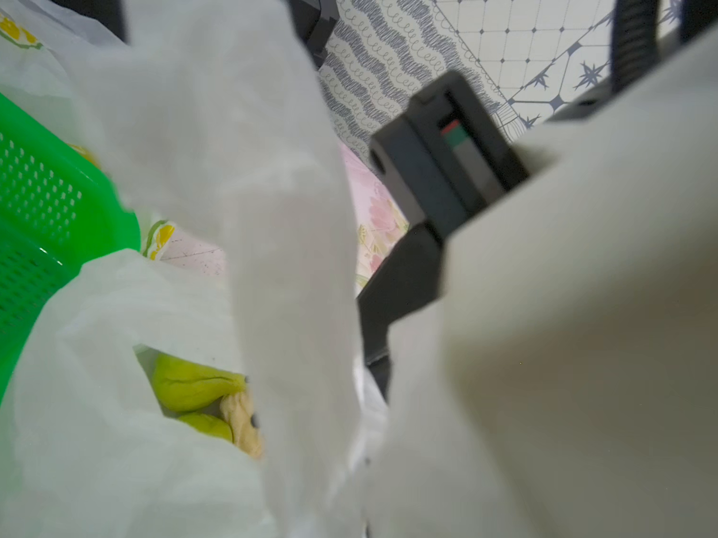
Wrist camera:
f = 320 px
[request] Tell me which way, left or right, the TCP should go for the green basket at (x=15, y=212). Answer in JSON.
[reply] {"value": "left"}
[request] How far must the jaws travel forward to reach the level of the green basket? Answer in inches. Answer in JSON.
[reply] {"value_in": 8}
